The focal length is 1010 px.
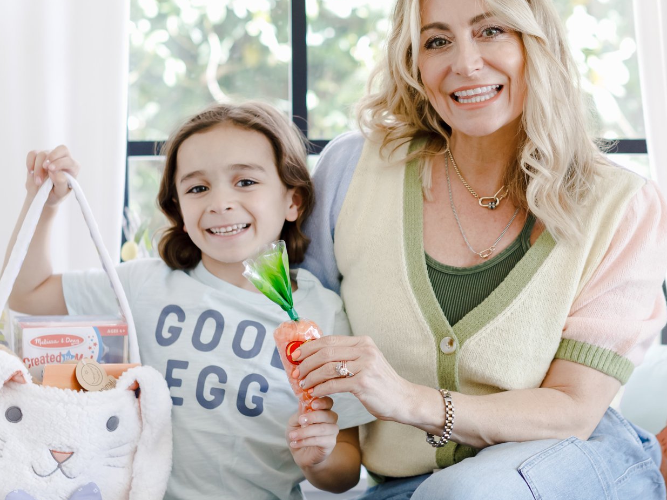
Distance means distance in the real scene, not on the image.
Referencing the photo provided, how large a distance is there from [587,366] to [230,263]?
1.96 ft

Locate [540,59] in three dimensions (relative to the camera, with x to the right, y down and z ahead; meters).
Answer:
(0.34, -0.31, 1.64)

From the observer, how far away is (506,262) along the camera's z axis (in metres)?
1.64

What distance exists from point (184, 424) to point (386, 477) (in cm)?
33

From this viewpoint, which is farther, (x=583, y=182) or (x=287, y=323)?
(x=583, y=182)

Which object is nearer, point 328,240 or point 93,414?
point 93,414

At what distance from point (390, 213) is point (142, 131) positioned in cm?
99

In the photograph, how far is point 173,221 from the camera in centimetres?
176

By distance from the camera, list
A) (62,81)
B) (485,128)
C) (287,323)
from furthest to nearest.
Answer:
(62,81) → (485,128) → (287,323)

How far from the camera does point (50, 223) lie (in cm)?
170

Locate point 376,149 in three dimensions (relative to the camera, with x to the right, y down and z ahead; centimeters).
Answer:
(8, -18, 180)

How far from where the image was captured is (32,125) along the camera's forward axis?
2019mm

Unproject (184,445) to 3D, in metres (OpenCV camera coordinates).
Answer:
(-0.23, 0.30, 1.60)

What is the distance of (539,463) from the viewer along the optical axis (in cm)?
136

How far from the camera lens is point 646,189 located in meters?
1.65

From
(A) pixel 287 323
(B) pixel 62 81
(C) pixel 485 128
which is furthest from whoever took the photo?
(B) pixel 62 81

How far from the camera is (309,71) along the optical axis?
2.45 meters

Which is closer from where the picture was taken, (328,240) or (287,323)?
(287,323)

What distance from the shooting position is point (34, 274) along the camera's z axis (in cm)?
170

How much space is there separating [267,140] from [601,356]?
64cm

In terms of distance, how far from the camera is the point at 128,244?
223cm

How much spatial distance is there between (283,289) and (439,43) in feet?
1.74

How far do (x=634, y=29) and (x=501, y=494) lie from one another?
1.30 m
